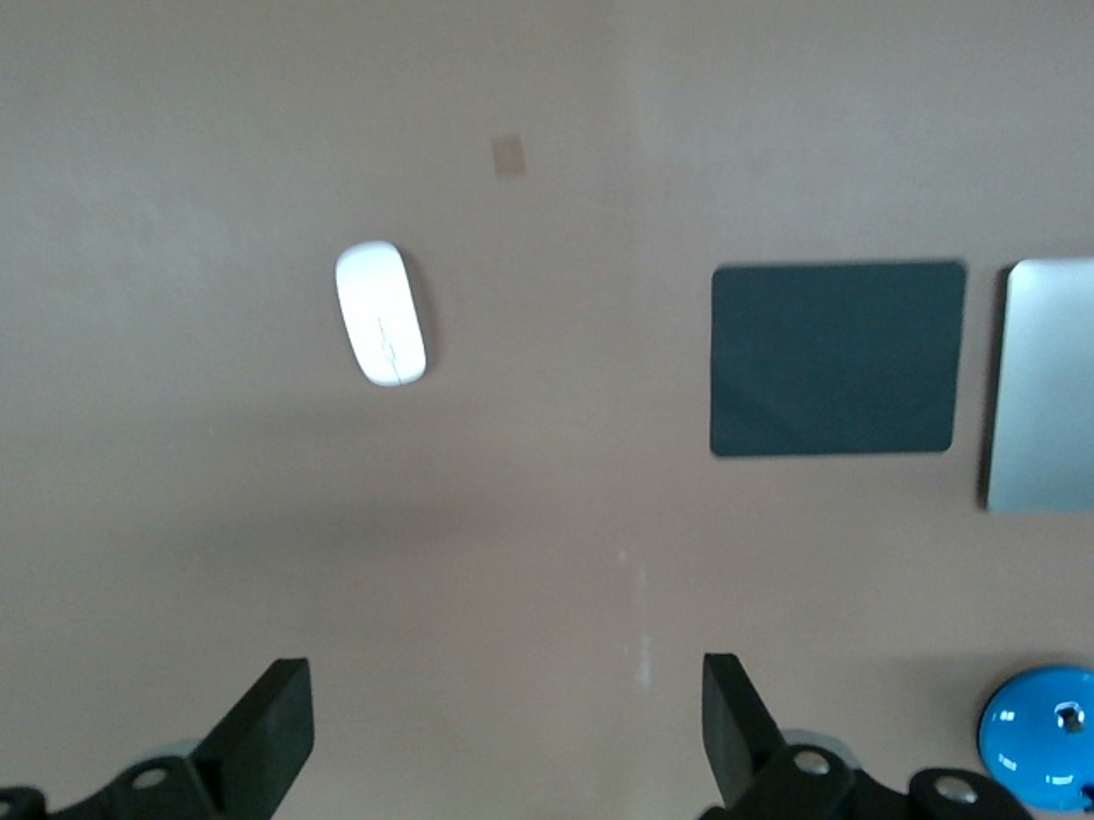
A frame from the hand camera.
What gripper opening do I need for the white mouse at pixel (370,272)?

61 millimetres

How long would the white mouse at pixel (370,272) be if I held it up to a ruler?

117 millimetres

